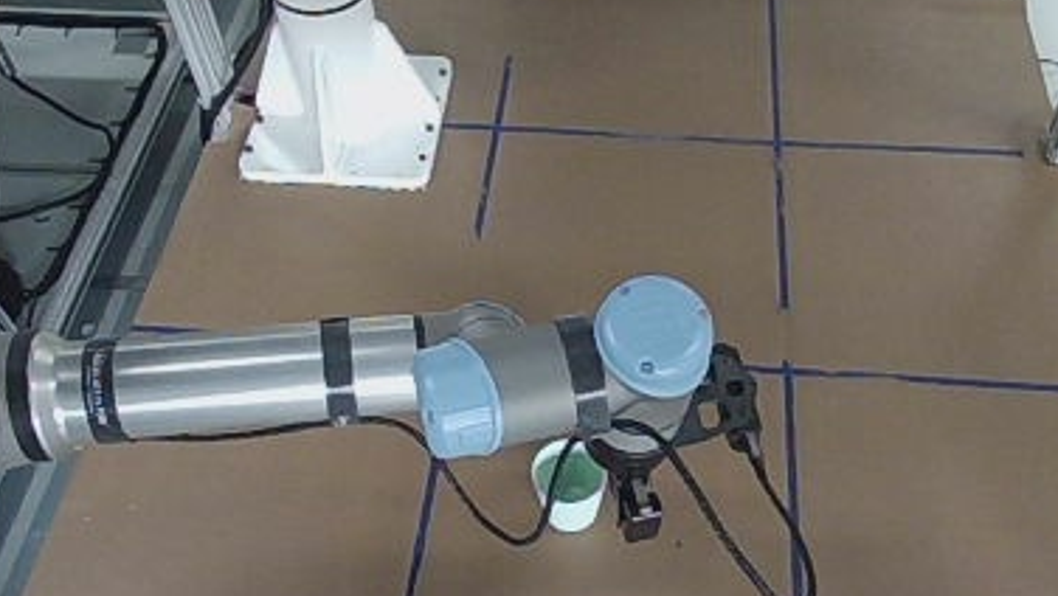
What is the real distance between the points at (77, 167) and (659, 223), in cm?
172.6
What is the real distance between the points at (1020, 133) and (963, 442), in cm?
54.5
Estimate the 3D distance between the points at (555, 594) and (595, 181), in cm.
61.0
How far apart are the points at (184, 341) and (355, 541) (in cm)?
41.6
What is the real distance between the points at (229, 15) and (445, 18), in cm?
36.3
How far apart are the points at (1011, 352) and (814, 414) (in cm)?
26.7
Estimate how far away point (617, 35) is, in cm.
161.7
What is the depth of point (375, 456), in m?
1.165
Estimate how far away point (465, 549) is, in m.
1.101
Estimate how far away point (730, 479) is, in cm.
115.7
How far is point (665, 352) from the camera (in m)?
0.647
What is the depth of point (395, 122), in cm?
144.0
